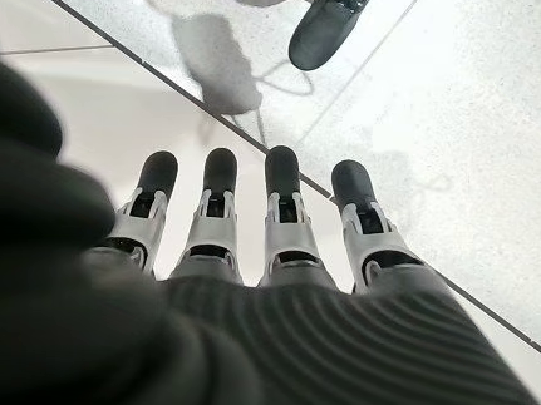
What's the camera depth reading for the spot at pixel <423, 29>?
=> Approx. 54.8 cm.
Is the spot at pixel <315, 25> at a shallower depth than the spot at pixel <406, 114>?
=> Yes.
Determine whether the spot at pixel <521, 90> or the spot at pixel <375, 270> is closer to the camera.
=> The spot at pixel <375, 270>.
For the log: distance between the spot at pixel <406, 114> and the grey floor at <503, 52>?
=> Approx. 14.9 cm.
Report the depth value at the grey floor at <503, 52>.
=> Approx. 55.8 cm.
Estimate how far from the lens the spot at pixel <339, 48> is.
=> Approx. 55.5 cm.
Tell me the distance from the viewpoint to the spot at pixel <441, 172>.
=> Approx. 63.5 cm.
